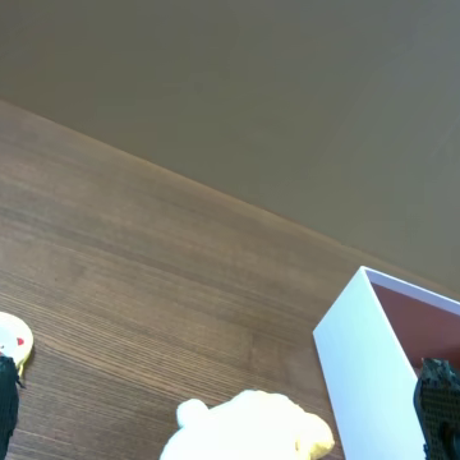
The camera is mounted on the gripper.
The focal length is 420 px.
Operator: which way to nudge the arm for the pale pink plush toy seen at column 257, row 427, left or right
Robot: Right.
Operator: How far must I push the gripper forward so the fingertips line up with the pale pink plush toy seen at column 257, row 427, in cm?
Robot: 7.7 cm.
Operator: in the cam frame, jaws up or down toward the pale pink plush toy seen at column 257, row 427
Robot: Down.
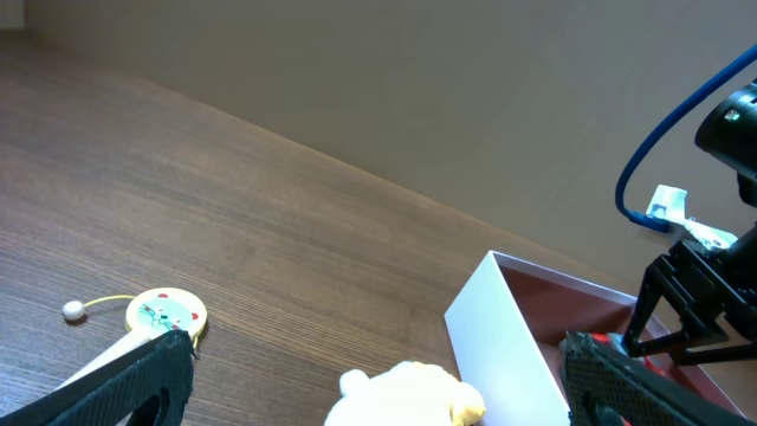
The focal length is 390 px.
Operator: which way to nudge the arm for the box seen at column 492, row 320, left or right
Robot: Right.
Operator: How far must I push the gripper forward so the fingertips line up with the box seen at column 492, row 320, in cm?
Robot: 17.3 cm.
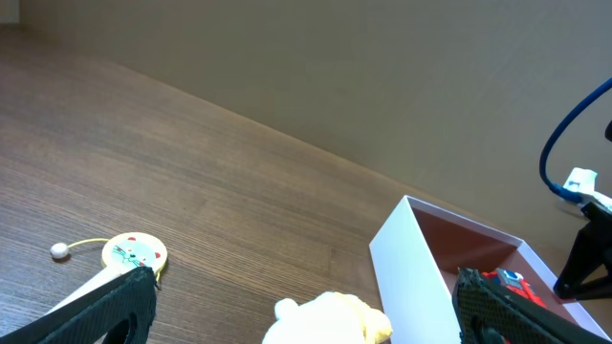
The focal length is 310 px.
Operator: which way to nudge the arm for the box seen at column 449, row 248, left or right
Robot: Right.
Operator: How far must I push the gripper forward so the fingertips line up with the box seen at column 449, row 248, in cm?
Robot: 26.0 cm.
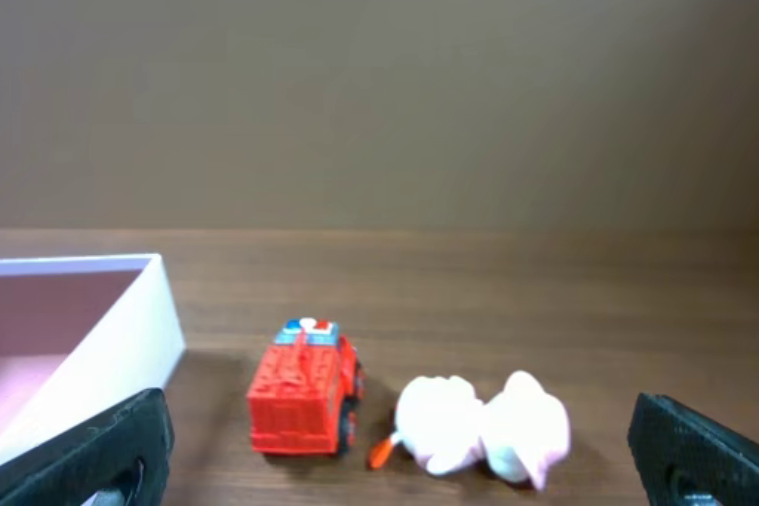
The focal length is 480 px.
Operator: which way to nudge the arm for the pale pink plush toy seen at column 455, row 431, left or right
Robot: Right.
Operator: How far must I push the gripper forward so the fingertips line up with the red toy fire truck seen at column 304, row 395, in cm?
Robot: 13.8 cm.
